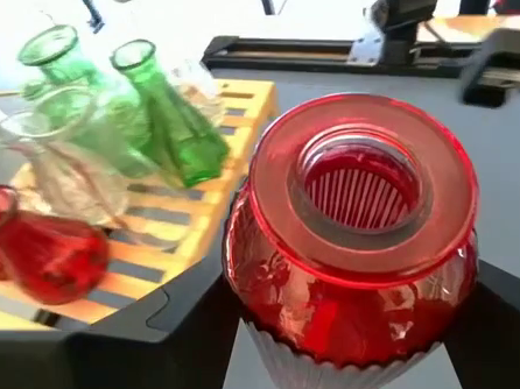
Okay so which is closer to the fingers, the green bottle at (190,146) or the red vase at (350,255)? Tell me briefly. -> The red vase.
